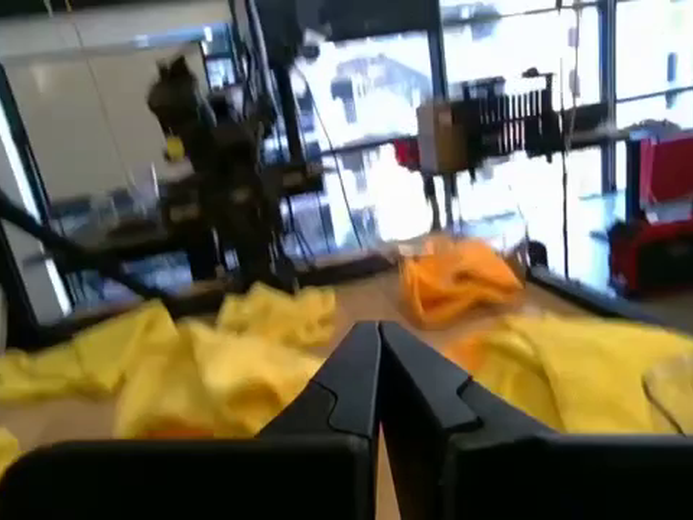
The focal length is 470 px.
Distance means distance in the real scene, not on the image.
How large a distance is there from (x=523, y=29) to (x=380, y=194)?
1786 millimetres

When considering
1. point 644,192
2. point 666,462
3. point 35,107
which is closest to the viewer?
point 666,462

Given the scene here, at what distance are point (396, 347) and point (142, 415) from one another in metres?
0.315

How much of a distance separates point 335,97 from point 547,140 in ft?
6.053

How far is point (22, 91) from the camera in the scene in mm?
2746

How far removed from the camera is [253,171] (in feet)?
1.825

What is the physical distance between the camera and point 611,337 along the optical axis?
0.368 m

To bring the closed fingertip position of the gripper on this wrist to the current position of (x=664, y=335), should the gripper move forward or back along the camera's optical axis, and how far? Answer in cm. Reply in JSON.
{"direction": "forward", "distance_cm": 25.5}

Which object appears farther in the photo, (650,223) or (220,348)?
(650,223)

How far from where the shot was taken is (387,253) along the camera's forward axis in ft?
2.663

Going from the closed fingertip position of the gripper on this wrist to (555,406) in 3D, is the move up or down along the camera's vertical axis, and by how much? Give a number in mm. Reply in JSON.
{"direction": "down", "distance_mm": 83}

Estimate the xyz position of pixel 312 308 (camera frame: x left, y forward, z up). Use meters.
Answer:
(0.046, 0.631, -0.065)

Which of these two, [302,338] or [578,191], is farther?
[578,191]

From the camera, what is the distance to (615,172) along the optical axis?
3.881 meters

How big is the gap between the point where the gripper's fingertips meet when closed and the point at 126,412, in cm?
33.6

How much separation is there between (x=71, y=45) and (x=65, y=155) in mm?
649

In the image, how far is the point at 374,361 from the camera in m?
0.082

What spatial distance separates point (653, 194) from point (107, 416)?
3.771 m

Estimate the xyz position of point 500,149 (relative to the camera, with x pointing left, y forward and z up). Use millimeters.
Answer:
(-702, 2160, 505)

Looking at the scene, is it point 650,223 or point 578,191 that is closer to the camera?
point 650,223

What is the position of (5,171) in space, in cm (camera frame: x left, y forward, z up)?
(195.5, 262.2, 50.8)

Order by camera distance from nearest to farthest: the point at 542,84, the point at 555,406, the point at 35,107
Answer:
the point at 555,406
the point at 542,84
the point at 35,107

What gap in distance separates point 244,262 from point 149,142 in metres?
2.571

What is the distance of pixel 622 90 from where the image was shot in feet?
12.919

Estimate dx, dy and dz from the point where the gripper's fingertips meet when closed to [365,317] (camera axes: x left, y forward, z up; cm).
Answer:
(-1.8, 52.7, -5.8)

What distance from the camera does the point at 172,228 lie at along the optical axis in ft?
1.716

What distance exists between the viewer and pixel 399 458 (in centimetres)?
8.4
